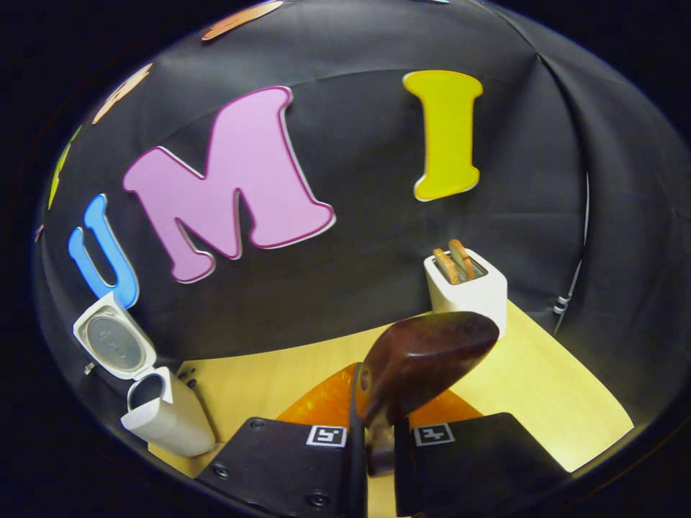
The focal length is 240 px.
A string stretched from the spoon at (422, 359) to the toaster at (466, 288) would measure 37.7 centimeters.
From where the picture was taken, the spoon at (422, 359) is about 5.1 centimeters away.
Of the point at (251, 252) and the point at (242, 124), the camera is farther from the point at (251, 252).
